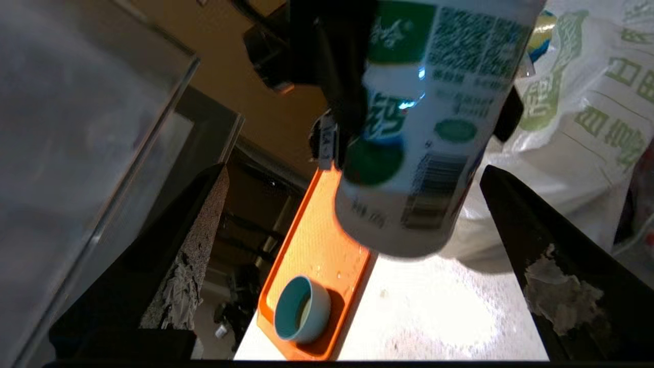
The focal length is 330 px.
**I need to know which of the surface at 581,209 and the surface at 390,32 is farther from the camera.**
the surface at 581,209

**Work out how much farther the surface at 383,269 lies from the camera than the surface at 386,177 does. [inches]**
14.1 inches

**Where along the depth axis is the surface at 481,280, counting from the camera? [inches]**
13.4 inches

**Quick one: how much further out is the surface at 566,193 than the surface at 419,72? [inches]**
7.9 inches

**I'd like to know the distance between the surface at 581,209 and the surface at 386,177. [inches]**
10.9 inches

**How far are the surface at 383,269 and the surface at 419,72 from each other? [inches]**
15.8 inches

